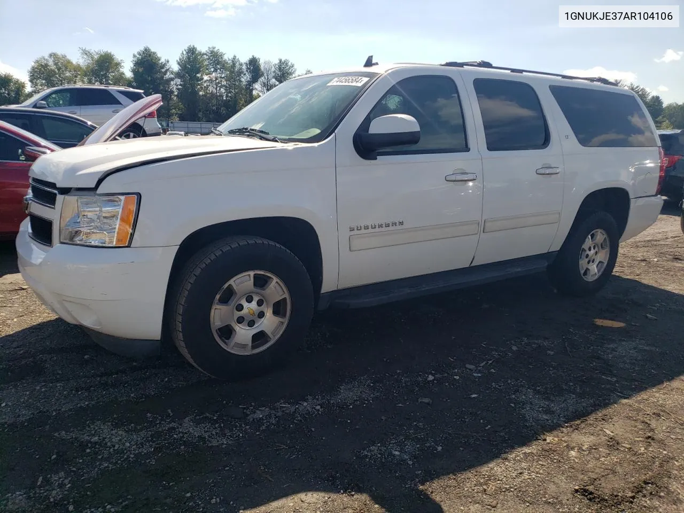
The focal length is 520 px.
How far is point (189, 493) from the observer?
86.9 inches

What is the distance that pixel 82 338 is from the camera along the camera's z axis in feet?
12.1

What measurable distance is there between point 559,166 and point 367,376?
2565 mm

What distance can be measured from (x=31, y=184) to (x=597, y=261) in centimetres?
488

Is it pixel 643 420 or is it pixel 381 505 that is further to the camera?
pixel 643 420

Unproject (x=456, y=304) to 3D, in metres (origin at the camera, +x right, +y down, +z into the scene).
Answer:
(1.06, 0.44, 4.80)

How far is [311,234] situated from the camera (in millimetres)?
3307

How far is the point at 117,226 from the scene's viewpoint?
2693 millimetres

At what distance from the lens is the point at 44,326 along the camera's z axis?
3.88 metres

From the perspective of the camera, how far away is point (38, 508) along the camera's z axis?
2.07m

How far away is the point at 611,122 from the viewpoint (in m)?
5.02

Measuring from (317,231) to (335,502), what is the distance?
1.61 m

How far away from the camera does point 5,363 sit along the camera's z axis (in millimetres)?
3303

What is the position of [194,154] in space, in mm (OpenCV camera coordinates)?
(-826, -572, 2896)

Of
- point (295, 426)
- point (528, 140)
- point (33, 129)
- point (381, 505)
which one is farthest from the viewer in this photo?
point (33, 129)

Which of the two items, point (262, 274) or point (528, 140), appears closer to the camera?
point (262, 274)

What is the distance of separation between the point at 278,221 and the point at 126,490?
168 cm

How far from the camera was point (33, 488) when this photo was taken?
2.19m

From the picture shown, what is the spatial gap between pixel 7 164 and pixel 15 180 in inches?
8.9

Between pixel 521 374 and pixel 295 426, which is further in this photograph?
pixel 521 374

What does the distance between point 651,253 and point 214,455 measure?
682cm

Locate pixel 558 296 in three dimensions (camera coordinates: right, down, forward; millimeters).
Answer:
(2160, 402, 5168)

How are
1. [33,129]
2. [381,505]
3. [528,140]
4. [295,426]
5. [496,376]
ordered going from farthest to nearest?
[33,129] > [528,140] > [496,376] > [295,426] > [381,505]
